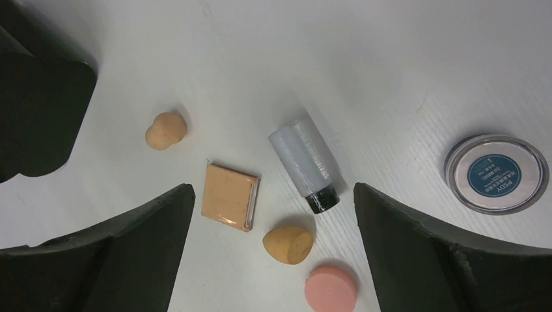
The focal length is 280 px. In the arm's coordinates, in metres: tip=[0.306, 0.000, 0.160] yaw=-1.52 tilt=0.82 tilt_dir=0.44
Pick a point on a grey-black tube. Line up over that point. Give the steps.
Grey-black tube: at (304, 163)
Going straight down, the gripper lands at: (329, 152)
Gap right in the image ≈ -0.017 m
Gap up in the image ≈ -0.008 m
Image right, in the arm's axes = (cos(yaw), sin(yaw)) = (cos(-1.52), sin(-1.52)) = (0.051, -0.999)
Image up, in the arm's axes = (-sin(yaw), cos(yaw)) = (0.999, 0.051)
Move = gap right × image right + gap up × image up = -0.017 × (0.051, -0.999) + (-0.008) × (0.999, 0.051) = (-0.009, 0.017) m
Target = tip + move = (0.306, 0.000) + (-0.009, 0.017) = (0.297, 0.017) m
Distance to move = √((-0.009)² + 0.017²) = 0.019 m
Lined up before moving (within 0.02 m)? 0.019 < 0.02, so yes
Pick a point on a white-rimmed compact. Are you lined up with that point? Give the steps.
White-rimmed compact: at (495, 173)
Going straight down, the gripper lands at: (329, 152)
Gap right in the image ≈ 0.135 m
Gap up in the image ≈ -0.007 m
Image right, in the arm's axes = (cos(yaw), sin(yaw)) = (cos(-1.52), sin(-1.52)) = (0.051, -0.999)
Image up, in the arm's axes = (-sin(yaw), cos(yaw)) = (0.999, 0.051)
Move = gap right × image right + gap up × image up = 0.135 × (0.051, -0.999) + (-0.007) × (0.999, 0.051) = (0.000, -0.135) m
Target = tip + move = (0.306, 0.000) + (0.000, -0.135) = (0.306, -0.135) m
Distance to move = √(0.000² + (-0.135)²) = 0.135 m
Lined up (within 0.02 m)? 0.135 ≥ 0.02, so no
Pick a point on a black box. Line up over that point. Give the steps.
Black box: at (32, 97)
Going straight down, the gripper lands at: (329, 152)
Gap right in the image ≈ -0.344 m
Gap up in the image ≈ 0.061 m
Image right, in the arm's axes = (cos(yaw), sin(yaw)) = (cos(-1.52), sin(-1.52)) = (0.051, -0.999)
Image up, in the arm's axes = (-sin(yaw), cos(yaw)) = (0.999, 0.051)
Move = gap right × image right + gap up × image up = -0.344 × (0.051, -0.999) + 0.061 × (0.999, 0.051) = (0.043, 0.347) m
Target = tip + move = (0.306, 0.000) + (0.043, 0.347) = (0.349, 0.347) m
Distance to move = √(0.043² + 0.347²) = 0.350 m
Lined up before moving (within 0.02 m)? 0.350 ≥ 0.02, so no
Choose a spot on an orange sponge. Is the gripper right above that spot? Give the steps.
Orange sponge: at (165, 131)
Going straight down, the gripper lands at: (329, 152)
Gap right in the image ≈ -0.182 m
Gap up in the image ≈ 0.019 m
Image right, in the arm's axes = (cos(yaw), sin(yaw)) = (cos(-1.52), sin(-1.52)) = (0.051, -0.999)
Image up, in the arm's axes = (-sin(yaw), cos(yaw)) = (0.999, 0.051)
Move = gap right × image right + gap up × image up = -0.182 × (0.051, -0.999) + 0.019 × (0.999, 0.051) = (0.010, 0.183) m
Target = tip + move = (0.306, 0.000) + (0.010, 0.183) = (0.316, 0.183) m
Distance to move = √(0.010² + 0.183²) = 0.183 m
Lined up (within 0.02 m)? 0.183 ≥ 0.02, so no
